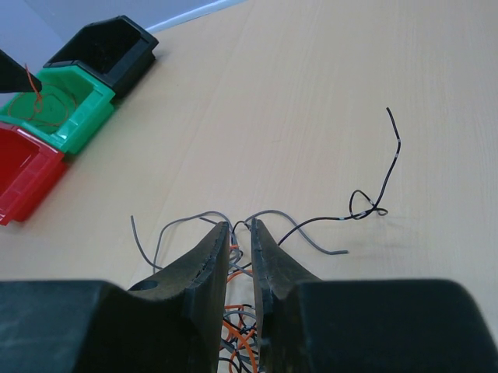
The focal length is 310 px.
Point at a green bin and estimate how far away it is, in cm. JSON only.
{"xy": [54, 118], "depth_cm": 56.5}
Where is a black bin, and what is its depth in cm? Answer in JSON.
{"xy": [111, 48], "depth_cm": 59.0}
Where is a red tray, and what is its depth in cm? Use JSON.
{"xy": [32, 166], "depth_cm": 41.8}
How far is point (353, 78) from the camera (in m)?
0.304
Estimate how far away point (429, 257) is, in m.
0.190
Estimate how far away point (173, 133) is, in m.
0.388
